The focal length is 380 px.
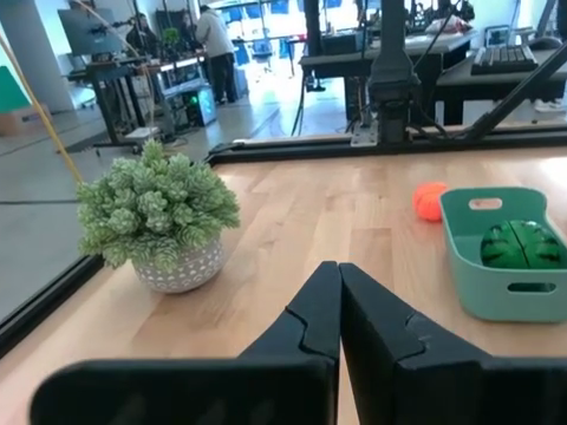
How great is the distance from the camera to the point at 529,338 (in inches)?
11.33

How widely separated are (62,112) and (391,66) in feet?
20.23

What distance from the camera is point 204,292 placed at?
16.15 inches

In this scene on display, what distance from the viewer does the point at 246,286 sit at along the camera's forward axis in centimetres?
40.8

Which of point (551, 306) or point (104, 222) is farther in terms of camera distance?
point (104, 222)

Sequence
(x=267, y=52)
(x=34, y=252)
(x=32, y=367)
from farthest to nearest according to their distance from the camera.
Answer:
(x=267, y=52)
(x=34, y=252)
(x=32, y=367)

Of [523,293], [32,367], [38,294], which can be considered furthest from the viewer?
[38,294]

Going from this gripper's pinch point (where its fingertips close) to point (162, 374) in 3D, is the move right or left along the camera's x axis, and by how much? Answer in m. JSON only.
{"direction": "left", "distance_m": 0.028}

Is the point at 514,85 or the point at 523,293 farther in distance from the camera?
the point at 514,85

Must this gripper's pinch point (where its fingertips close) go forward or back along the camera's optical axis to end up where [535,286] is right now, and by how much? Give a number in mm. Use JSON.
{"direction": "forward", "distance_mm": 174}

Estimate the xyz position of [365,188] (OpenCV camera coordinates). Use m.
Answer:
(0.130, -0.038, 0.599)

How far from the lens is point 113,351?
0.35 metres

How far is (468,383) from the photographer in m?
0.04

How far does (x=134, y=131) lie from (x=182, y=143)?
105.1 centimetres

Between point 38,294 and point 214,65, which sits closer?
point 38,294

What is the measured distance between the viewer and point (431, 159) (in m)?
0.67

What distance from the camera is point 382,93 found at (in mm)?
668

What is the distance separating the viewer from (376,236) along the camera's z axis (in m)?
0.46

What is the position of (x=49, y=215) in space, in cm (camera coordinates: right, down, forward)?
(-183.1, 2.5, 309.1)

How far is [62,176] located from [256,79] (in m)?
2.69

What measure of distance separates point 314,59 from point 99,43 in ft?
12.14

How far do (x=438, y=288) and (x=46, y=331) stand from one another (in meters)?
0.39

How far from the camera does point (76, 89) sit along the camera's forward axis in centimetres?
554.0

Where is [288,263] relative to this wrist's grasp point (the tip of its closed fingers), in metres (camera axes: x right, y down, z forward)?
(-0.010, 0.039, 0.328)

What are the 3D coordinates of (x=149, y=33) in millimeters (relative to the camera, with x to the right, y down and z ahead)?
(-1532, -2054, 4485)

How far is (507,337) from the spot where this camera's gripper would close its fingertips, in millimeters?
258

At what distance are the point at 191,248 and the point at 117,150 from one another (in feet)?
14.76
